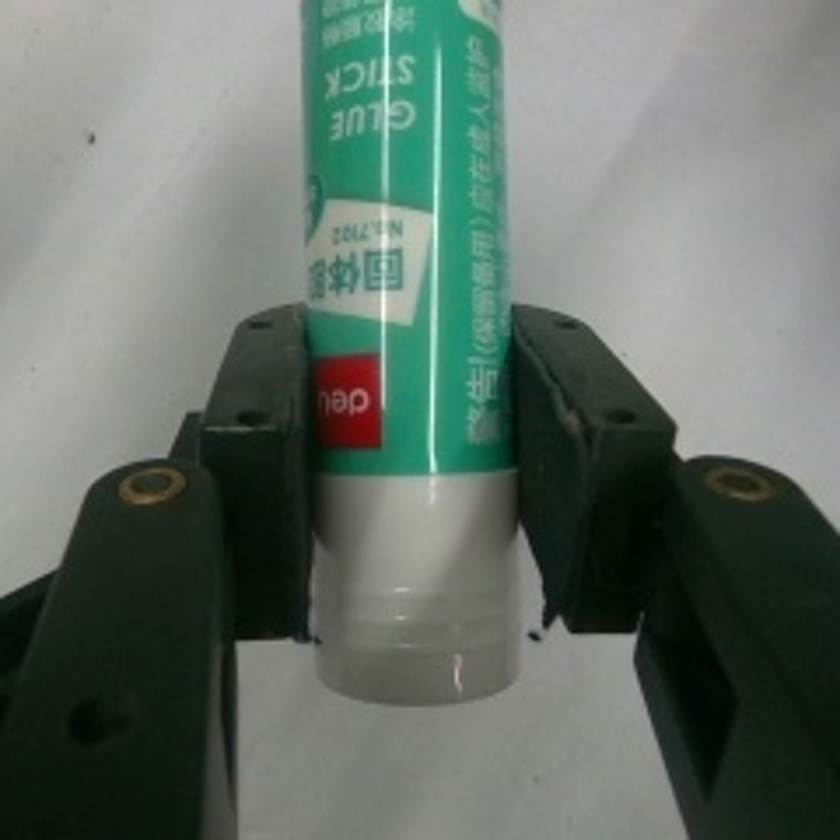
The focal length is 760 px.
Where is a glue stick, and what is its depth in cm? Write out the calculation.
Location: (407, 152)
Edges: (314, 353), (506, 348)
Span in pixels = √((506 - 314)² + (353 - 348)²) = 192 px
Real span ≈ 2.4 cm
Distance = focal length × real span / span in pixels = 760 × 2.4 / 192 = 9.5 cm
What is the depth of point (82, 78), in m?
0.150
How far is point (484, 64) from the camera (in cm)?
9.2
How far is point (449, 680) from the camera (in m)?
0.090
